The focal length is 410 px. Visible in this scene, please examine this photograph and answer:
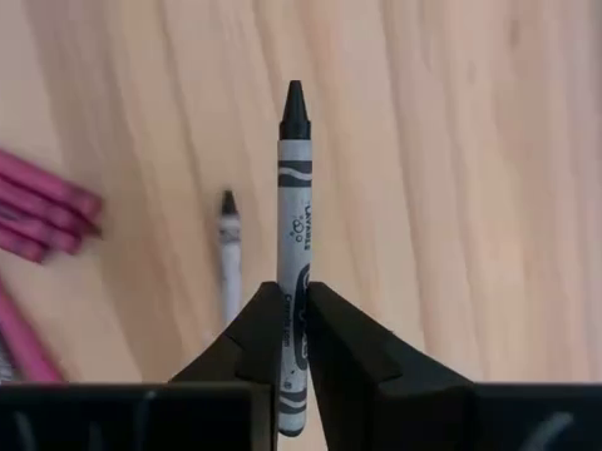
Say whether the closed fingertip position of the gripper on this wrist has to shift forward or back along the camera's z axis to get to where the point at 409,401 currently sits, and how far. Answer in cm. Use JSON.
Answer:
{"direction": "back", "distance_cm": 5.7}

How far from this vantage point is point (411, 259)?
202 mm

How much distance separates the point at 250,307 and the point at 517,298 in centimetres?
18.4

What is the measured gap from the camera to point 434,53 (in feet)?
0.63

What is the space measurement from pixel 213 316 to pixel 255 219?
0.05 m

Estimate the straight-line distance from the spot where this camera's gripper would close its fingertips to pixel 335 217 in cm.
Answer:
8.4

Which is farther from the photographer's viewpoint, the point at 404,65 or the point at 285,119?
the point at 404,65

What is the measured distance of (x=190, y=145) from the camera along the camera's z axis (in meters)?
0.17

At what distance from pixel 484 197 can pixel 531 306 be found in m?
0.07

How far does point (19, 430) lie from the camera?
33 mm

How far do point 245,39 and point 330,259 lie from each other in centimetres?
10.3

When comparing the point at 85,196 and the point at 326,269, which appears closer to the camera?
the point at 85,196

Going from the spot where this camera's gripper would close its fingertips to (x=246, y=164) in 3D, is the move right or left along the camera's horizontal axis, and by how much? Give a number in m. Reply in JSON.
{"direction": "left", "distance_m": 0.023}

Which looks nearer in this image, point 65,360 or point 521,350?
point 65,360

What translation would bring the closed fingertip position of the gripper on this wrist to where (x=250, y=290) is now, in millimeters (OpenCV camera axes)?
(-23, 10, 72)

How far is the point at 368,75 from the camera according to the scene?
0.18 meters

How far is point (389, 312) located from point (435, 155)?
0.08 meters

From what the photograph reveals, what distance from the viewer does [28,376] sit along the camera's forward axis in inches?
6.12

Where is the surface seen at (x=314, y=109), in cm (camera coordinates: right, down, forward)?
(0.5, -5.1, 18.0)

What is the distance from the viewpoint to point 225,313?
179 mm

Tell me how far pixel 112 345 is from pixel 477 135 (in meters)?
0.19

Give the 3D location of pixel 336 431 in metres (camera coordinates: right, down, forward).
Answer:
(0.007, 0.041, 0.082)

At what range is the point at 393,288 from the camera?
0.661ft

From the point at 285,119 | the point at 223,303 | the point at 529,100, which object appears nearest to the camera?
the point at 285,119

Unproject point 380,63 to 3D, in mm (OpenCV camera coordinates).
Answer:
(35, -72, 185)

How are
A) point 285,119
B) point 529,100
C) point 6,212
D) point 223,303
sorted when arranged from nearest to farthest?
1. point 285,119
2. point 6,212
3. point 223,303
4. point 529,100

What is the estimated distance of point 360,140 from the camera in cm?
18.7
